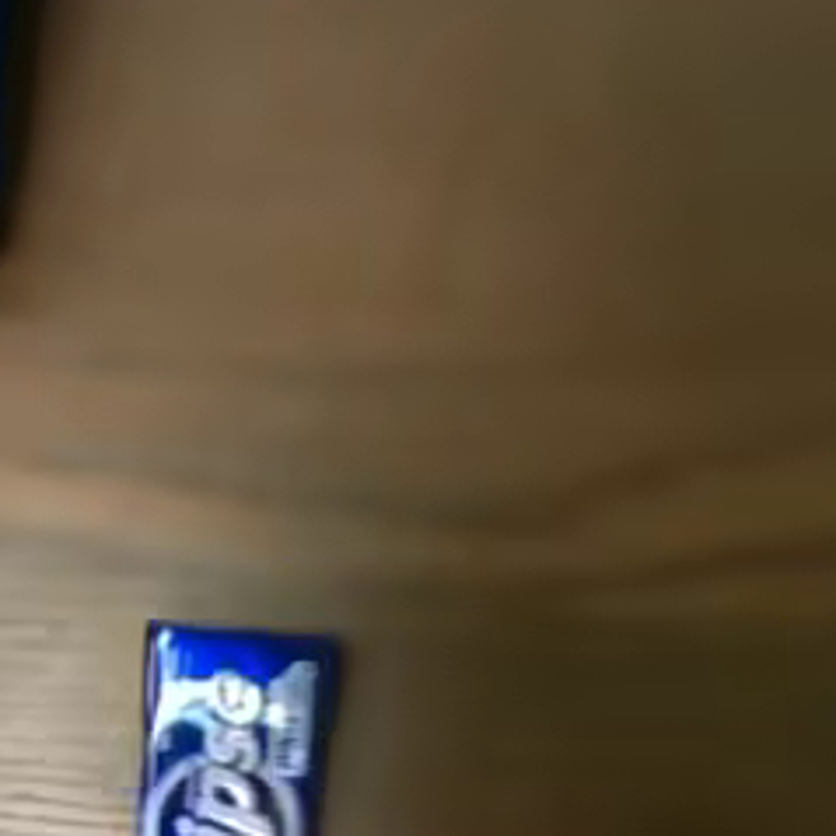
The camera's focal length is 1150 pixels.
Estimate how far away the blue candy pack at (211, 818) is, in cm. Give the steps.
True size: about 3.5 cm
Edge pixels: (142, 812), (313, 827)
Size in the image = sqrt((313 - 142)^2 + (827 - 812)^2) = 172 px
Distance from the camera = focal length * true size / size in the image = 1150 * 3.5 / 172 = 23.4 cm
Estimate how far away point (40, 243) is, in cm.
27.2
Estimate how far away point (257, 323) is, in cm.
26.9
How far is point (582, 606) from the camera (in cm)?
25.9
